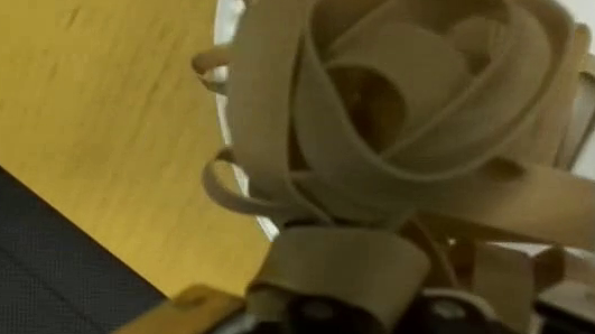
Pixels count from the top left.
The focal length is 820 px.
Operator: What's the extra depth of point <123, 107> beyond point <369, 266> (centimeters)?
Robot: 22.2 cm
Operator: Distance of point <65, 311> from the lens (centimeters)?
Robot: 41.6 cm
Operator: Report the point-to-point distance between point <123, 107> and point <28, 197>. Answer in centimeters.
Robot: 10.7 cm
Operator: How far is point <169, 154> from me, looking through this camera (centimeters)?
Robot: 35.5 cm
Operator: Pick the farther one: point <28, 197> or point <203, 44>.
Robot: Point <28, 197>
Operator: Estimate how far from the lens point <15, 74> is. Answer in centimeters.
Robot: 37.6 cm
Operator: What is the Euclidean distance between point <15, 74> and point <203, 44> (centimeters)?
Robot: 11.0 cm
